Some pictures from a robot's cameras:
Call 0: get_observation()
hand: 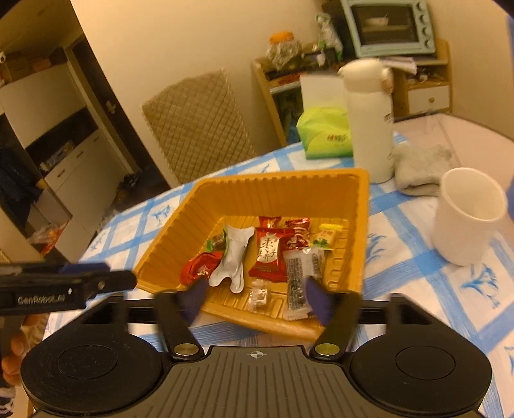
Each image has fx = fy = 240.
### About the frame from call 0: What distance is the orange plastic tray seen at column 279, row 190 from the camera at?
0.338 meters

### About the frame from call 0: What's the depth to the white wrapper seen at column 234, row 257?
0.308 meters

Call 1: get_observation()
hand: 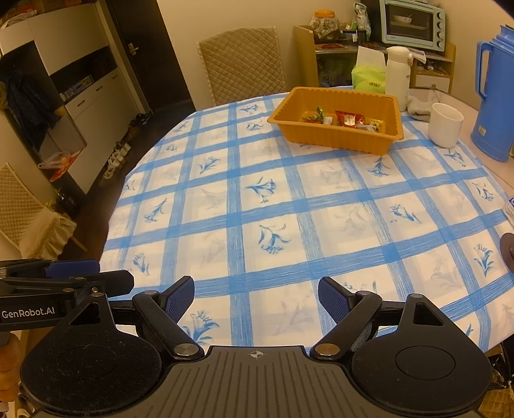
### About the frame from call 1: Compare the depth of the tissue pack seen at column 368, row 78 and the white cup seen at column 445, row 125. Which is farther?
The tissue pack

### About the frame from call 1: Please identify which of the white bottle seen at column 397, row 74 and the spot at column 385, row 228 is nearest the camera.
The spot at column 385, row 228

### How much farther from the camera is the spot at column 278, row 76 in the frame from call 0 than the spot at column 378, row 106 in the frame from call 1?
0.399 meters

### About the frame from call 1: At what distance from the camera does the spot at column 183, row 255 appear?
0.375 meters

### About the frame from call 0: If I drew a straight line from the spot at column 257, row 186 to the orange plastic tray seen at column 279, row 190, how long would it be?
0.034 meters

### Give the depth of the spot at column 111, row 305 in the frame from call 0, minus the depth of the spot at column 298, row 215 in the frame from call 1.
-0.303 meters

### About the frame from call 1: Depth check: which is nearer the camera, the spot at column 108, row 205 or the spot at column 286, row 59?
The spot at column 286, row 59

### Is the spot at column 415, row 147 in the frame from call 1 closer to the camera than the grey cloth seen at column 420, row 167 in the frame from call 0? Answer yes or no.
No

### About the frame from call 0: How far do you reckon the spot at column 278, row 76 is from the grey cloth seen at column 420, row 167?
0.817 meters

